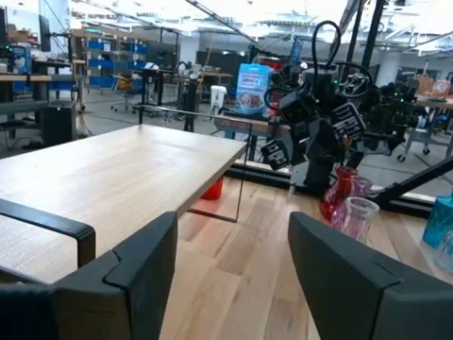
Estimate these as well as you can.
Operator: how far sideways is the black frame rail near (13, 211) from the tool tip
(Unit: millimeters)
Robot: Left 102 millimeters.
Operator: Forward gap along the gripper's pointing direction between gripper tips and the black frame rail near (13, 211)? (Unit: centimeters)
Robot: Approx. 3.0 centimeters.
